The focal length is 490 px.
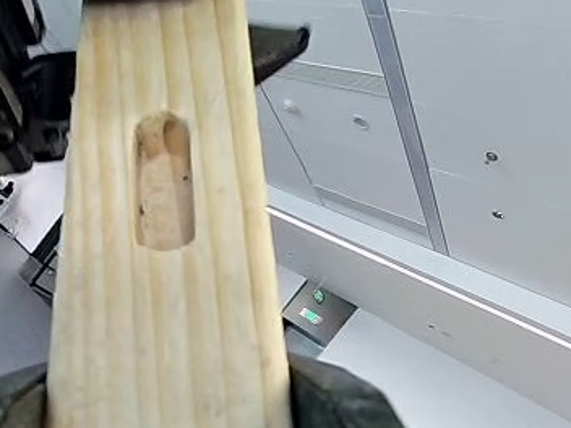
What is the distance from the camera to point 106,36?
11.4cm

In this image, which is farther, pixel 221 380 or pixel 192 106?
pixel 192 106

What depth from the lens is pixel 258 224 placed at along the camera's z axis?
0.319 ft

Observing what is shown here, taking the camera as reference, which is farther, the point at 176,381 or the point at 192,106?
the point at 192,106

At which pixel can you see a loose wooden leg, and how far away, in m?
(161,307), 0.086 m

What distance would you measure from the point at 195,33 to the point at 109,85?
23 mm

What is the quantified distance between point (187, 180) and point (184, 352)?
0.04 m

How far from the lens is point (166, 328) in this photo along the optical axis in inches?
3.29

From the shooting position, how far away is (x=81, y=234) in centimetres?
9.2

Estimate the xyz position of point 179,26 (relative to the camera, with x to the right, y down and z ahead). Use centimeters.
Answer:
(-2.4, -4.1, 11.7)

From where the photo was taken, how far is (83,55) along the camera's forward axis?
0.378 feet

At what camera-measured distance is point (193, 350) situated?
0.269 feet

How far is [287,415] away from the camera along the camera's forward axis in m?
0.08

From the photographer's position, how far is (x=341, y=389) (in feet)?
0.25

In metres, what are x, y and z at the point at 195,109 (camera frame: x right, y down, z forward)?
(-0.019, -0.022, 0.108)

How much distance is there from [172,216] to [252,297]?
0.03 m

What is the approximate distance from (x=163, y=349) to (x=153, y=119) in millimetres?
51
